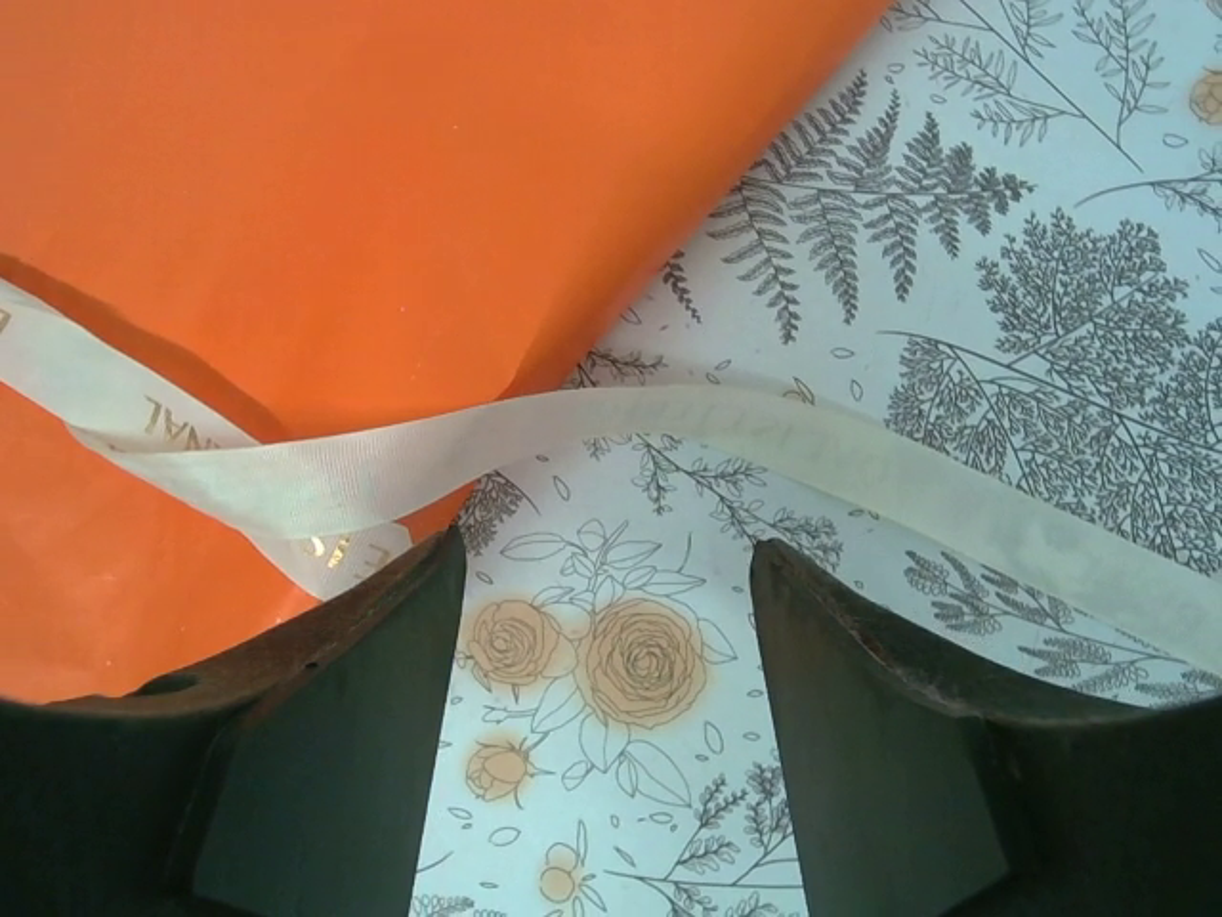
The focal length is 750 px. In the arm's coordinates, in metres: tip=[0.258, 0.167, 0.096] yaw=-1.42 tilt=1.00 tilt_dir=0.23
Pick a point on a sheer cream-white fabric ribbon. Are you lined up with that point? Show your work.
Sheer cream-white fabric ribbon: pixel (319, 505)
Spot straight below the gripper: (643, 551)
Offset right in the picture ≈ -0.075 m
Offset up in the picture ≈ 0.011 m
Picture right, in the arm's axes = (cos(yaw), sin(yaw)) = (cos(-1.42), sin(-1.42)) = (0.150, -0.989)
Picture up, in the arm's axes = (-sin(yaw), cos(yaw)) = (0.989, 0.150)
Move = offset right × picture right + offset up × picture up = -0.075 × (0.150, -0.989) + 0.011 × (0.989, 0.150) = (0.000, 0.076) m
New position = tip + move = (0.258, 0.167) + (0.000, 0.076) = (0.258, 0.243) m
Distance to move = √(0.000² + 0.076²) = 0.076 m
Lined up (within 0.02 m)? 0.076 ≥ 0.02, so no
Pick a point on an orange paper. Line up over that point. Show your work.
Orange paper: pixel (350, 214)
Spot straight below the gripper: (643, 551)
Offset right in the picture ≈ -0.080 m
Offset up in the picture ≈ 0.095 m
Picture right, in the arm's axes = (cos(yaw), sin(yaw)) = (cos(-1.42), sin(-1.42)) = (0.150, -0.989)
Picture up, in the arm's axes = (-sin(yaw), cos(yaw)) = (0.989, 0.150)
Move = offset right × picture right + offset up × picture up = -0.080 × (0.150, -0.989) + 0.095 × (0.989, 0.150) = (0.082, 0.093) m
New position = tip + move = (0.258, 0.167) + (0.082, 0.093) = (0.340, 0.260) m
Distance to move = √(0.082² + 0.093²) = 0.124 m
Lined up before the move (within 0.02 m)? 0.124 ≥ 0.02, so no
